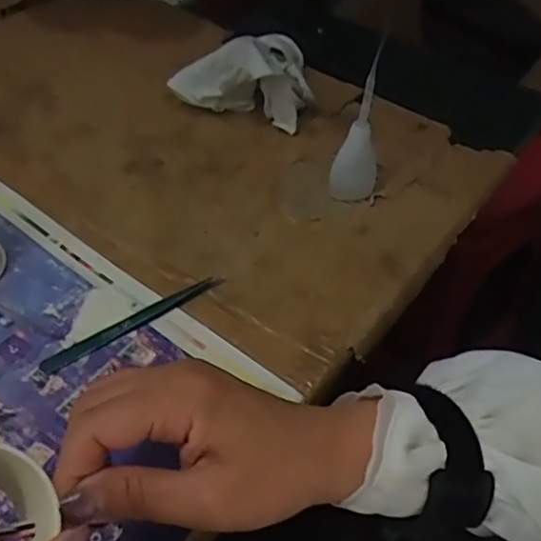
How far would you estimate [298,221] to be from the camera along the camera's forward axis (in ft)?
1.48

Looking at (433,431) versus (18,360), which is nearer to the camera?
(433,431)

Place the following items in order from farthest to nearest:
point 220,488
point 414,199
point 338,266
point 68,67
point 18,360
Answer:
point 68,67 → point 414,199 → point 338,266 → point 18,360 → point 220,488

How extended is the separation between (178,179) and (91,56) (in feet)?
0.66

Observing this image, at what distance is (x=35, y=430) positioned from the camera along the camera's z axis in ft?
1.11

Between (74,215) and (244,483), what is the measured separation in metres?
0.28

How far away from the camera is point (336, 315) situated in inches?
15.65

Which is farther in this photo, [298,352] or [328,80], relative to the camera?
[328,80]

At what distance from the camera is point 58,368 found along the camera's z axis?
0.36 meters

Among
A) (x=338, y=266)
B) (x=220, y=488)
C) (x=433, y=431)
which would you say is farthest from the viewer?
(x=338, y=266)

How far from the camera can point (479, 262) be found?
1.31 metres

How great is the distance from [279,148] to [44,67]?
0.24 metres

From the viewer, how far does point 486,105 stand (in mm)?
641

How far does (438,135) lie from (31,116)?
13.92 inches

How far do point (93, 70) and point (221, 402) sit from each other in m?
0.44

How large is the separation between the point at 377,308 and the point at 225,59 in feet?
0.83

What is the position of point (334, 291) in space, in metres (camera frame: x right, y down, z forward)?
(0.044, 0.015, 0.411)

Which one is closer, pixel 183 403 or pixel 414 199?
pixel 183 403

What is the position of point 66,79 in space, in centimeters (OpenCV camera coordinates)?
(-19.0, -17.8, 55.6)

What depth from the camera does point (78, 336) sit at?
377 mm

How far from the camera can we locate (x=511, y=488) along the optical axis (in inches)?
11.08

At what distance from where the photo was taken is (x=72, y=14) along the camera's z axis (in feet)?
2.08

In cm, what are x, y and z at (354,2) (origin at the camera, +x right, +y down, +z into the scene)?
(14.4, -45.8, 102.6)
